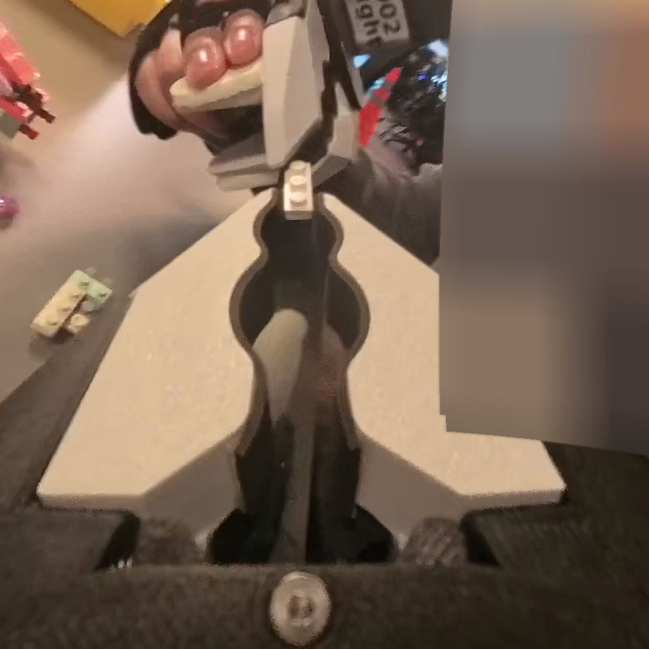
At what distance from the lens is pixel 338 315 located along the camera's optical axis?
0.365 ft

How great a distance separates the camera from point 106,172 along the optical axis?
286 mm

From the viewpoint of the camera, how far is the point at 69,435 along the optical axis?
0.237 feet

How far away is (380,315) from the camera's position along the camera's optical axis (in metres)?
0.093

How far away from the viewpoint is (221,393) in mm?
79

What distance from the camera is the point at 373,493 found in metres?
0.077

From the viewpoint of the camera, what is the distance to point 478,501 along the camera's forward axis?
68 millimetres

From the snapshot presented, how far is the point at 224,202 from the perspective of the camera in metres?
0.364

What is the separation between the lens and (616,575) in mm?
62

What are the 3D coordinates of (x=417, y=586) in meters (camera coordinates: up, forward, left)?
(-0.025, 0.057, -0.009)
